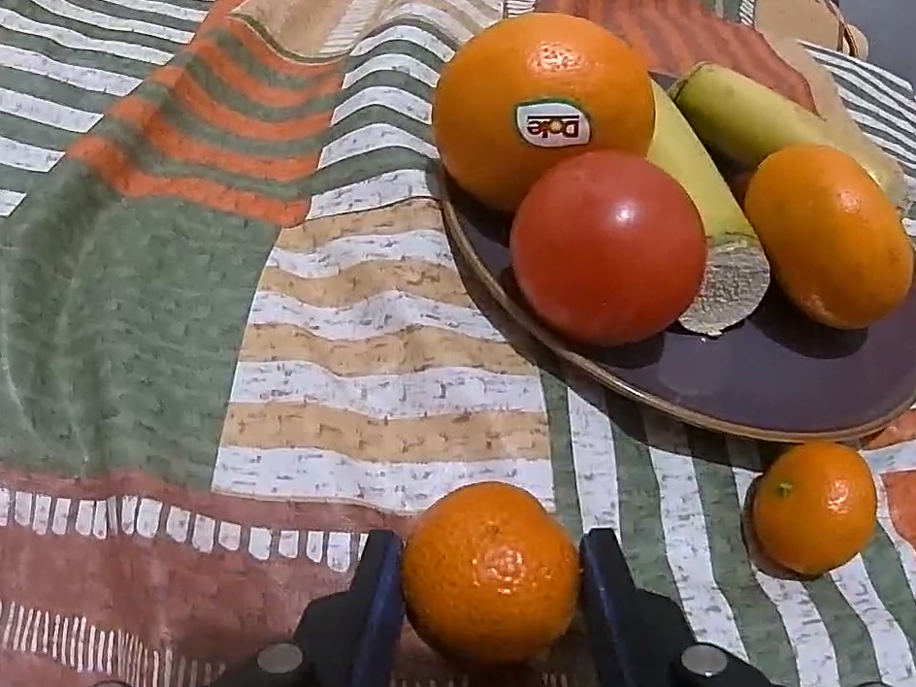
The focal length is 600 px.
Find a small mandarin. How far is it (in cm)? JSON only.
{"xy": [489, 573], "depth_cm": 10.1}
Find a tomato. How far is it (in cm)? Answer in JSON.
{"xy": [605, 246], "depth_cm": 12.7}
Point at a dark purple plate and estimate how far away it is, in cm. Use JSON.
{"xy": [803, 371], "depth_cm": 17.4}
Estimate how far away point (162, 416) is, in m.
0.130
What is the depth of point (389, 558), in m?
0.107
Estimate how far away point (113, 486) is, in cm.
11.8
